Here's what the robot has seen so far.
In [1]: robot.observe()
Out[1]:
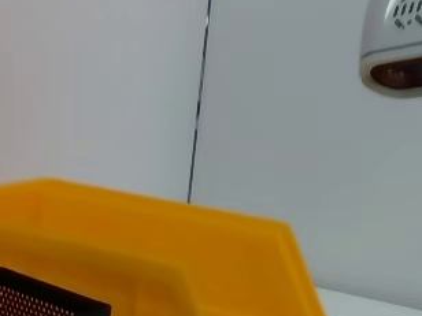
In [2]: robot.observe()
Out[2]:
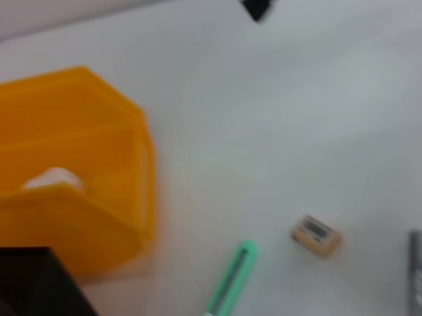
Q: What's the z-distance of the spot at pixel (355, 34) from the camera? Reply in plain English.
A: Somewhere near 57.6 cm.
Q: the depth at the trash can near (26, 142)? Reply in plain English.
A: Estimated at 47.7 cm.
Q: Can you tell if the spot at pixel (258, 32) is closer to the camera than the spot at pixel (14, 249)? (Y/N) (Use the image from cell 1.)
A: N
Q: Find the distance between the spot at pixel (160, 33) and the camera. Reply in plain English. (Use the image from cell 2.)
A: It's roughly 65.8 cm from the lens.
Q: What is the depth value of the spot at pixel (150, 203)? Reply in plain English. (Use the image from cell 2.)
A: Approximately 45.8 cm.
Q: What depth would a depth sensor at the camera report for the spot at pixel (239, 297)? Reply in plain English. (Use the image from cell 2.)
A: I'd estimate 39.8 cm.
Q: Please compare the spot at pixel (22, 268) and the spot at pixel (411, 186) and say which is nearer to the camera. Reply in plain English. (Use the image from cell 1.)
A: The spot at pixel (22, 268) is nearer.
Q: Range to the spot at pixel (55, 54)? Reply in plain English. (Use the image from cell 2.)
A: It's 67.8 cm away.
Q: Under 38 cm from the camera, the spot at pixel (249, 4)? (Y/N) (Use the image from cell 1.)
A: N
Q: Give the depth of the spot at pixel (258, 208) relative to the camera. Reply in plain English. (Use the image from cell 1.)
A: Maybe 84.1 cm.
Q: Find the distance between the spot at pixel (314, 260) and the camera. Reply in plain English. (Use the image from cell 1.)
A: Roughly 82.1 cm.
